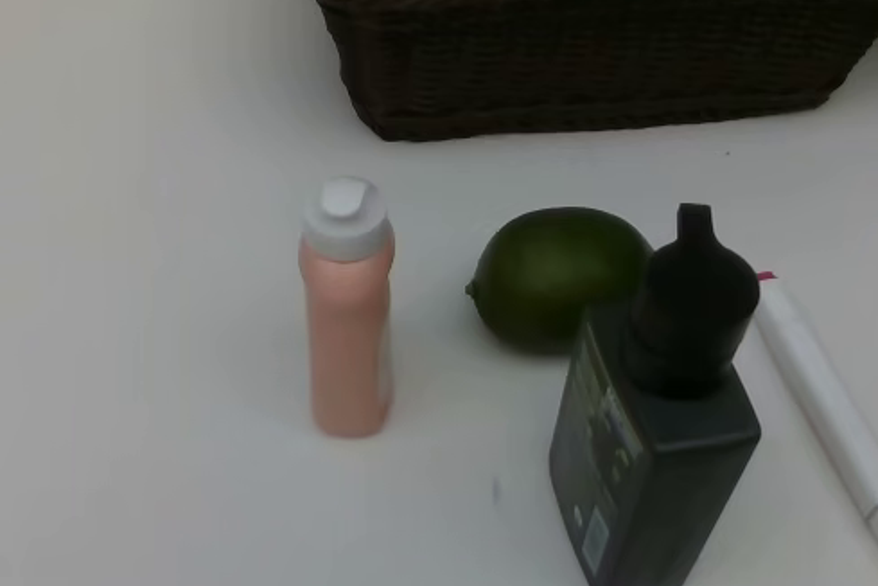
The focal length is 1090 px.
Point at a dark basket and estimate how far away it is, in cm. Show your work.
Position in the image: (600, 72)
Endpoints: (334, 43), (873, 43)
Size in pixels = 873 - 334 = 539 px
Physical size: about 24.8 cm
Depth = focal length * physical size / size in pixels = 1090 * 24.8 / 539 = 50.2 cm
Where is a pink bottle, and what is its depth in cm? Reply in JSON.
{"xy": [349, 315], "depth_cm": 37.4}
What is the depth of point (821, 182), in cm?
53.1
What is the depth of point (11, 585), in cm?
39.6
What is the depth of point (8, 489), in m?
0.420
